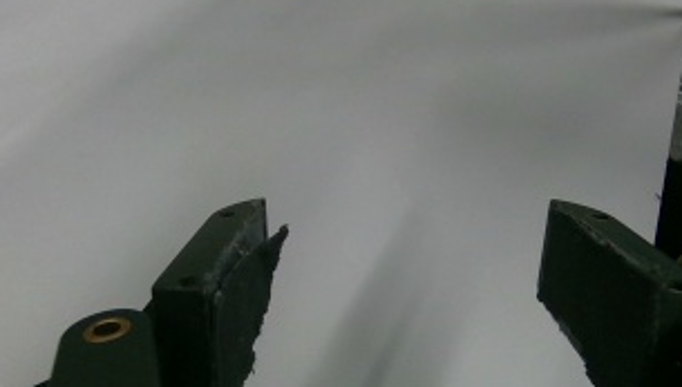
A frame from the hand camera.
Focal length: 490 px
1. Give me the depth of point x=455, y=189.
Depth: 21.2cm.
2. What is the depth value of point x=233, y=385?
Somewhere near 7.7cm.
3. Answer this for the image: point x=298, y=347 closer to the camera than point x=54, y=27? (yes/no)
Yes
